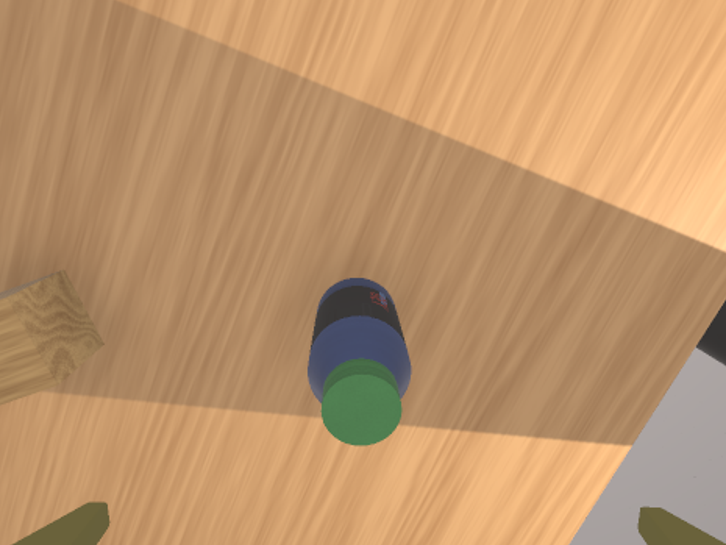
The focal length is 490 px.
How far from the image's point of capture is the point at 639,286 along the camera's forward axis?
0.277 m

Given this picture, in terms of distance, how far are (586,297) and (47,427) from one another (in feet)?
1.060

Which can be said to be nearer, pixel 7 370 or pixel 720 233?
pixel 7 370

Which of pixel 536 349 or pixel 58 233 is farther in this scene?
pixel 536 349

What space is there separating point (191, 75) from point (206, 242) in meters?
0.084

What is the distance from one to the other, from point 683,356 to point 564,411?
0.075 metres

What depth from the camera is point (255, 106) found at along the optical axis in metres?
0.245

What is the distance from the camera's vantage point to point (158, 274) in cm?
26.7

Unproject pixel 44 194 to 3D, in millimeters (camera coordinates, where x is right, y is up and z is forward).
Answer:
(-165, 41, 253)

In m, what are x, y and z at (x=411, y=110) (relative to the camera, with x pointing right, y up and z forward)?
(0.024, 0.082, 0.247)

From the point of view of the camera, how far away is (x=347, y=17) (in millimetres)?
235

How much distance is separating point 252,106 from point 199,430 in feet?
0.620

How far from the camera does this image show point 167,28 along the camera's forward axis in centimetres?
23.4

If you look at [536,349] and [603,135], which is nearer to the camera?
[603,135]

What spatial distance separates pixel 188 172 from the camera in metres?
0.252

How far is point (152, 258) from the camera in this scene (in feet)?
0.867

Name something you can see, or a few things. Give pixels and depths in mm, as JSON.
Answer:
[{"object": "bottle", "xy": [358, 361], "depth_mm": 188}, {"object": "cube", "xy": [22, 342], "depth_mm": 225}]

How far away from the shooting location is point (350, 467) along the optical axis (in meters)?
0.304
